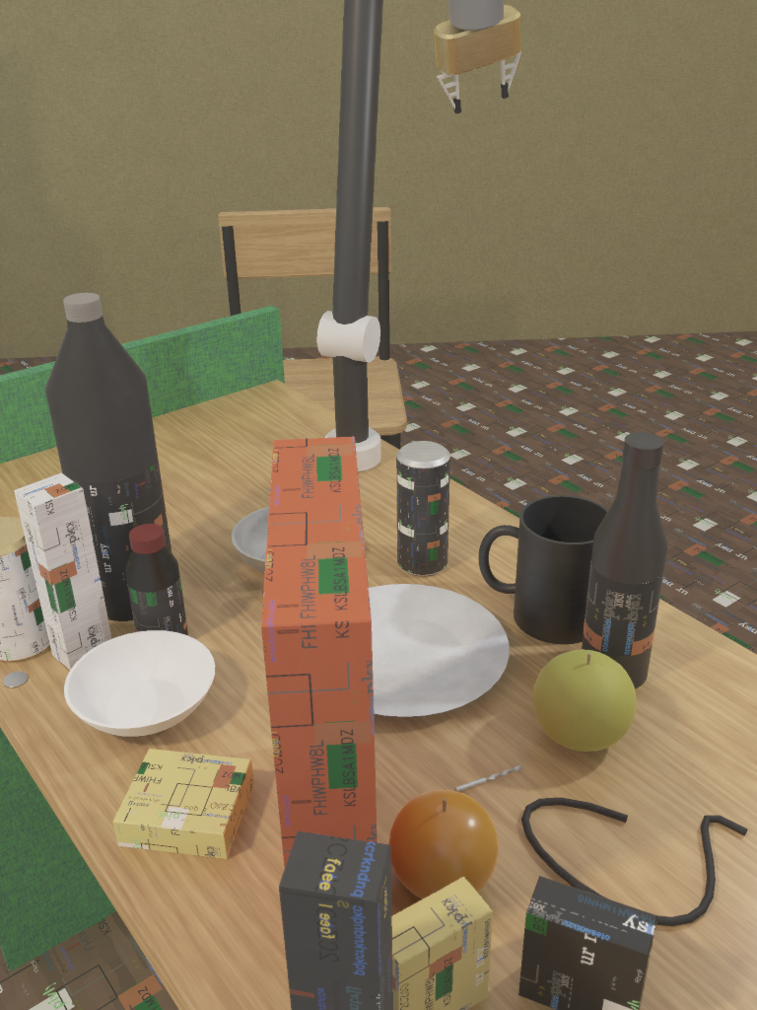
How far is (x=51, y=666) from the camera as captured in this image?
0.914 m

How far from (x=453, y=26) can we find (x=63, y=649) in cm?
99.9

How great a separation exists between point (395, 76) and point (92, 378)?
116.31 inches

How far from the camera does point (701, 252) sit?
3.830 meters

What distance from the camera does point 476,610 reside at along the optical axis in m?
0.954

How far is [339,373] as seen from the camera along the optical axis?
117.0 cm

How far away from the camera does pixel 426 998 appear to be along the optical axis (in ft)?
1.927

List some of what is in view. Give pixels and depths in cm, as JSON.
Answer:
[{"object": "mug", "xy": [549, 565], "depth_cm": 89.0}]

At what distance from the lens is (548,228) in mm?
3748

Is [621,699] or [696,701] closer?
[621,699]

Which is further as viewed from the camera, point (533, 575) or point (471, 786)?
point (533, 575)

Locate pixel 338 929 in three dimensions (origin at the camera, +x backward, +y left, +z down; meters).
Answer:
(-0.479, 0.019, 0.204)

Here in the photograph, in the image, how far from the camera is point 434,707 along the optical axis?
0.838 meters

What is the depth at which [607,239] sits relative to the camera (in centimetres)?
378.2

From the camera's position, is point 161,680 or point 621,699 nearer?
point 621,699

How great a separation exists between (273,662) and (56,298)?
11.730 ft

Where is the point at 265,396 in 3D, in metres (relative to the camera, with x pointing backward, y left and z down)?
(-1.419, 0.161, -0.154)

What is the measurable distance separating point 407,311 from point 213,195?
846 mm
